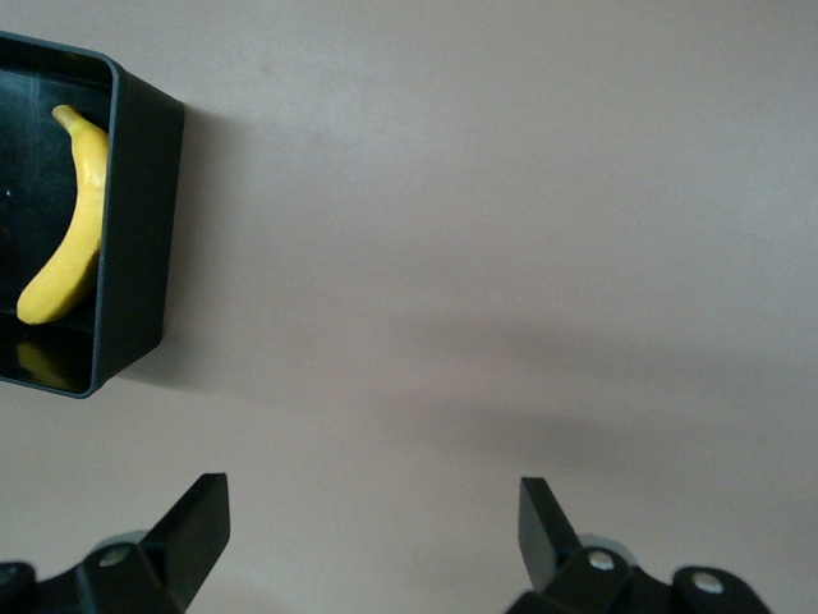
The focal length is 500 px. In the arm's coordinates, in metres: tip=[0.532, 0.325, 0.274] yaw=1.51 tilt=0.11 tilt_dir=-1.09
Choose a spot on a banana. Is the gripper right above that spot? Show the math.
Banana: at (70, 230)
Where the gripper would land: (425, 322)
Error right in the image ≈ -0.290 m
Error up in the image ≈ 0.086 m
Image right, in the arm's axes = (cos(yaw), sin(yaw)) = (cos(1.51), sin(1.51)) = (0.061, 0.998)
Image up, in the arm's axes = (-sin(yaw), cos(yaw)) = (-0.998, 0.061)
Move = error right × image right + error up × image up = -0.290 × (0.061, 0.998) + 0.086 × (-0.998, 0.061) = (-0.104, -0.284) m
Target = tip + move = (0.532, 0.325) + (-0.104, -0.284) = (0.428, 0.041) m
Distance to move = √((-0.104)² + (-0.284)²) = 0.302 m
Lined up (within 0.02 m)? 0.302 ≥ 0.02, so no
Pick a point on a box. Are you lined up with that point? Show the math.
Box: at (134, 230)
Where the gripper would land: (425, 322)
Error right in the image ≈ -0.218 m
Error up in the image ≈ 0.085 m
Image right, in the arm's axes = (cos(yaw), sin(yaw)) = (cos(1.51), sin(1.51)) = (0.061, 0.998)
Image up, in the arm's axes = (-sin(yaw), cos(yaw)) = (-0.998, 0.061)
Move = error right × image right + error up × image up = -0.218 × (0.061, 0.998) + 0.085 × (-0.998, 0.061) = (-0.098, -0.212) m
Target = tip + move = (0.532, 0.325) + (-0.098, -0.212) = (0.434, 0.113) m
Distance to move = √((-0.098)² + (-0.212)²) = 0.234 m
Lined up (within 0.02 m)? 0.234 ≥ 0.02, so no
